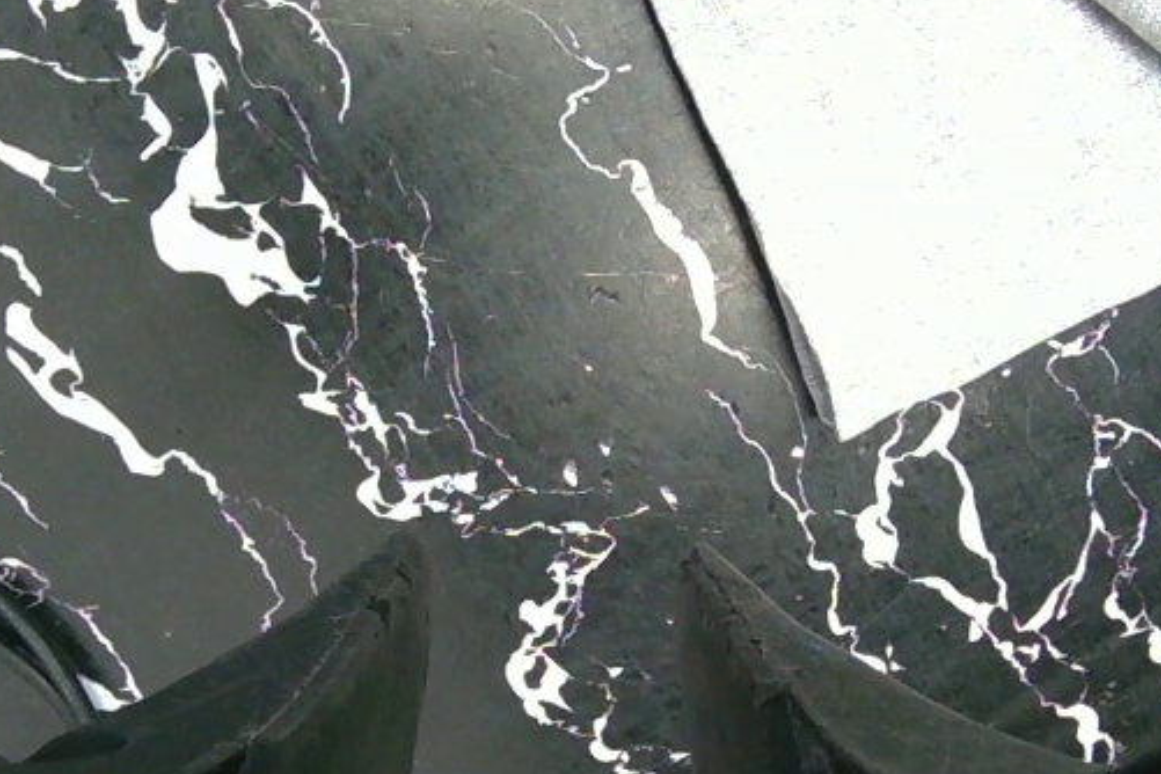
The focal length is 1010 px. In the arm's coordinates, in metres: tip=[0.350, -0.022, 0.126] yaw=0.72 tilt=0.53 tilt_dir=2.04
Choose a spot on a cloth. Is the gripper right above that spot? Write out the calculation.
Cloth: pixel (988, 161)
Spot straight below the gripper: (489, 349)
Gap right in the image ≈ 0.125 m
Gap up in the image ≈ 0.046 m
Image right, in the arm's axes = (cos(yaw), sin(yaw)) = (cos(0.72), sin(0.72)) = (0.752, 0.659)
Image up, in the arm's axes = (-sin(yaw), cos(yaw)) = (-0.659, 0.752)
Move = gap right * image right + gap up * image up = 0.125 * (0.752, 0.659) + 0.046 * (-0.659, 0.752) = (0.064, 0.117) m
Target = tip + move = (0.350, -0.022) + (0.064, 0.117) = (0.414, 0.095) m
Length of the move = sqrt(0.064^2 + 0.117^2) = 0.133 m
Lined up (within 0.02 m)? 0.133 >= 0.02, so no
